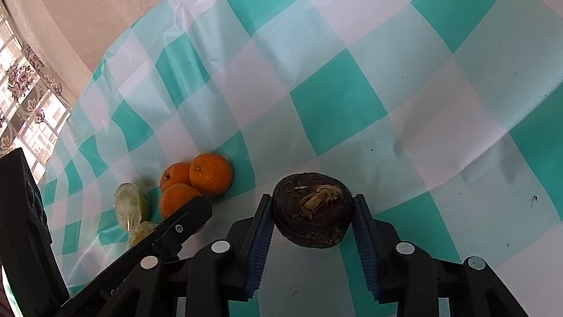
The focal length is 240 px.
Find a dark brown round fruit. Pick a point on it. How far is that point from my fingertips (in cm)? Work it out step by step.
Where the fingertips would meet: pixel (315, 208), depth ≈ 12.9 cm
Dark brown round fruit: pixel (312, 203), depth ≈ 10.8 cm
Forward = object depth - fingertip depth = 10.8 - 12.9 = -2.1 cm
Right of the fingertips ≈ -0.2 cm
Down from the fingertips ≈ -0.8 cm
Straight-line distance = sqrt(forward^2 + right^2 + down^2) = sqrt((-2.1)^2 + (-0.2)^2 + (-0.8)^2) = 2.3 cm
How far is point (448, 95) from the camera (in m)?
0.11
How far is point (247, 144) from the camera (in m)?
0.20
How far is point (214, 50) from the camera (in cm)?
19.6
